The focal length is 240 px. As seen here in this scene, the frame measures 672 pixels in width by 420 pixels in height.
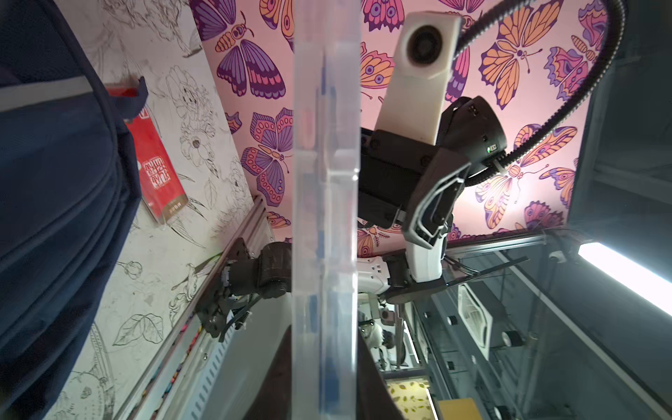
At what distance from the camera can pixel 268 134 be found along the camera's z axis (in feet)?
2.121

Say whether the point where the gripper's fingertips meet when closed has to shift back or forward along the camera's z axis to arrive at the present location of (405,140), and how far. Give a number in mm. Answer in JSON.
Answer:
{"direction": "forward", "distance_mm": 84}

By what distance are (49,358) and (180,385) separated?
9.27 inches

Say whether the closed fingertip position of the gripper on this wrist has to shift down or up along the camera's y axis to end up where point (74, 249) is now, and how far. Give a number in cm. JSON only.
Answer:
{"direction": "up", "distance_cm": 2.6}

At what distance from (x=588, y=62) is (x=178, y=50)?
89.8cm

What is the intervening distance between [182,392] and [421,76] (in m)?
0.433

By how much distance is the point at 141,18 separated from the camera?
347 mm

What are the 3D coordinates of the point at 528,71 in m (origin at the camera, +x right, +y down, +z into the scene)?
(0.488, -0.300, 0.563)

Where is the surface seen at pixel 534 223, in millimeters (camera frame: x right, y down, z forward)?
(646, 52, 725)

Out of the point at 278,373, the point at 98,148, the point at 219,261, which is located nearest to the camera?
the point at 278,373

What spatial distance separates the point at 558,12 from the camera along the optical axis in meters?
0.517

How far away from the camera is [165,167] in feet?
1.115

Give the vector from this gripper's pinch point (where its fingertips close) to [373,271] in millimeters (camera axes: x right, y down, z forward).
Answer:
(98, 75, 386)

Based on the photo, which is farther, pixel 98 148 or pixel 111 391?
pixel 111 391

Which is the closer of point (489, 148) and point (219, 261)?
point (489, 148)

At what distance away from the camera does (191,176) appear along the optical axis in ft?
1.320

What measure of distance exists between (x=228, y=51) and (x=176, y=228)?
0.443 meters

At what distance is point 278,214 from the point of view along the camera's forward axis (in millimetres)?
740

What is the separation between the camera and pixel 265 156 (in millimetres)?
670

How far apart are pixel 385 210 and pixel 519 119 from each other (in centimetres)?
64.6

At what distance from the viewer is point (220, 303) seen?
404 millimetres

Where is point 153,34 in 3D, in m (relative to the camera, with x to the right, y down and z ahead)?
(-0.268, -0.249, 0.366)

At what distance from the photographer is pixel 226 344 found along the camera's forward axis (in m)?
0.420

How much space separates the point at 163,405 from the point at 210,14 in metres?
0.696

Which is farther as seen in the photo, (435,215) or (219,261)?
(219,261)

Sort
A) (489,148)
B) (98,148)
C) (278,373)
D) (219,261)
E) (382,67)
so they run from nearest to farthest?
1. (278,373)
2. (98,148)
3. (489,148)
4. (219,261)
5. (382,67)

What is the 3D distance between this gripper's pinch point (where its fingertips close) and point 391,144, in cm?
13.9
